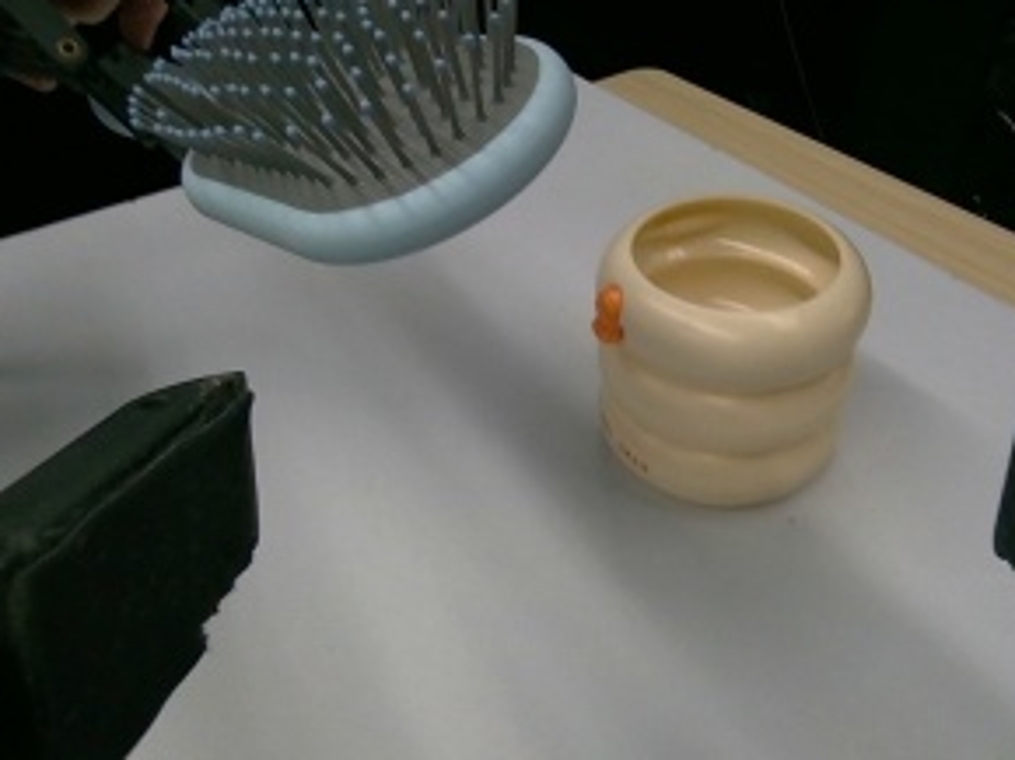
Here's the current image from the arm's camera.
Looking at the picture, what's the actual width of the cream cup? 9.6 cm
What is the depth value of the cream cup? 25.6 cm
